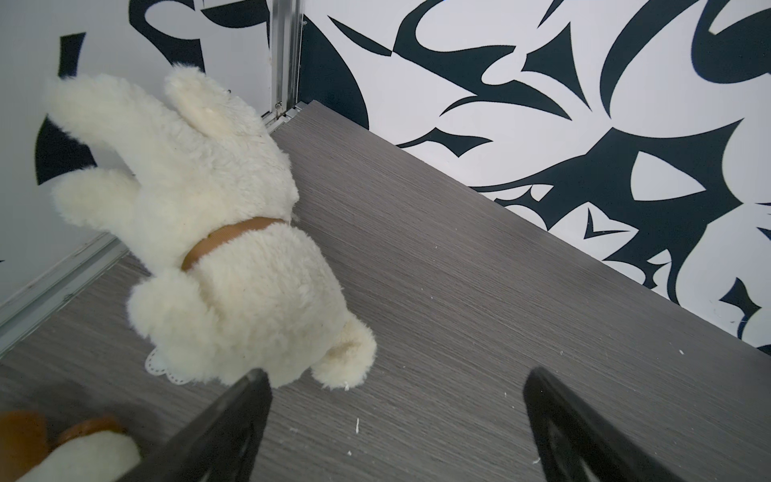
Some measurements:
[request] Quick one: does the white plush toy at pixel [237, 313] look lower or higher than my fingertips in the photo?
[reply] higher
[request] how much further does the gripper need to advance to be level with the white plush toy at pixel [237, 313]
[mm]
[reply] 57 mm
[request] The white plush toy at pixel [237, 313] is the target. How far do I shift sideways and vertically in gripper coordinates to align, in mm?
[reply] left: 89 mm, down: 21 mm
